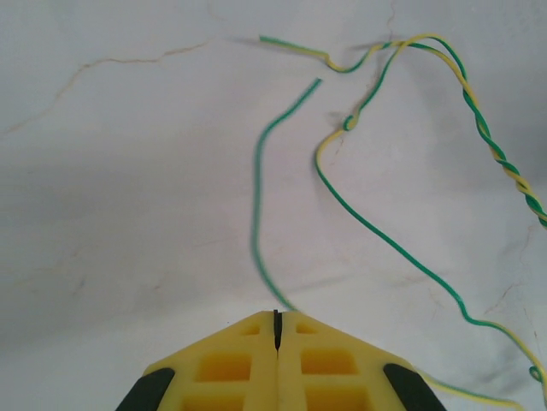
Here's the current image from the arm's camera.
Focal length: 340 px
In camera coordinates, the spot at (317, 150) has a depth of 21.4 cm.
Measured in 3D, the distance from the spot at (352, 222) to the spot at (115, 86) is 15.9 cm.
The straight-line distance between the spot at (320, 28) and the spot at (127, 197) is 17.6 cm.
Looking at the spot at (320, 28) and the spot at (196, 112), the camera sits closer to the spot at (196, 112).
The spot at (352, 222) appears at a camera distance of 20.9 cm.
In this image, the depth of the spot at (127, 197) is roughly 17.5 cm.
